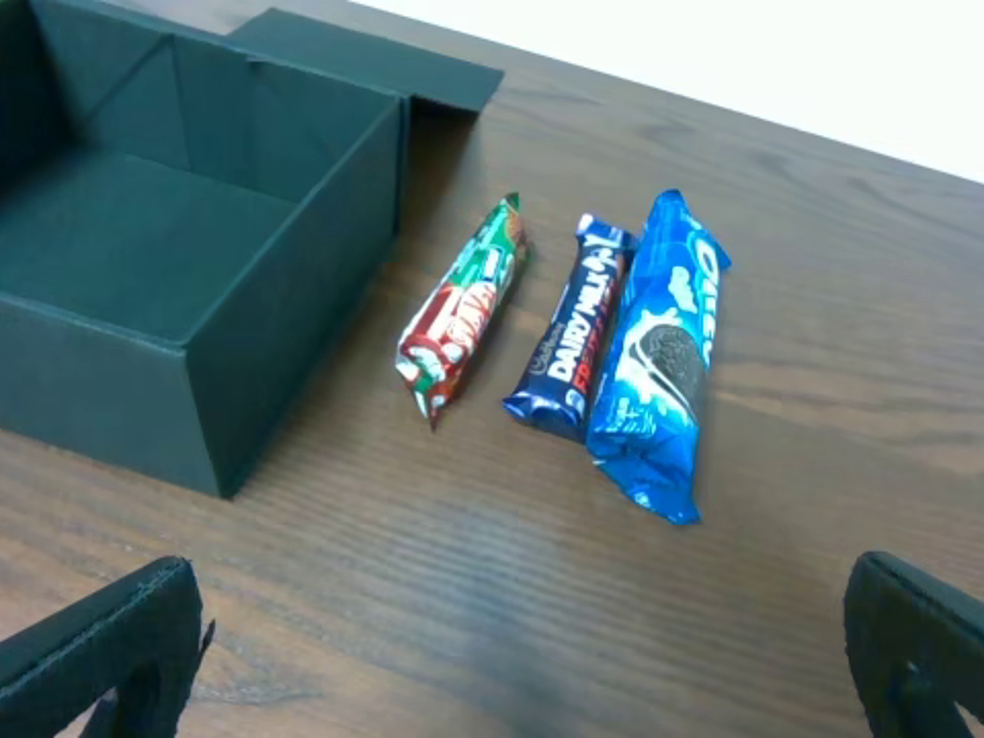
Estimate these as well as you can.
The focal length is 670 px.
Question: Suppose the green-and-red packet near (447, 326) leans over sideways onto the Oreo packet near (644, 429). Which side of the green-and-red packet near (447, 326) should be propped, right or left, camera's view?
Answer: Right

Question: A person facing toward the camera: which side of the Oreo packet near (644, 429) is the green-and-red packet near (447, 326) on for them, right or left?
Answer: Right

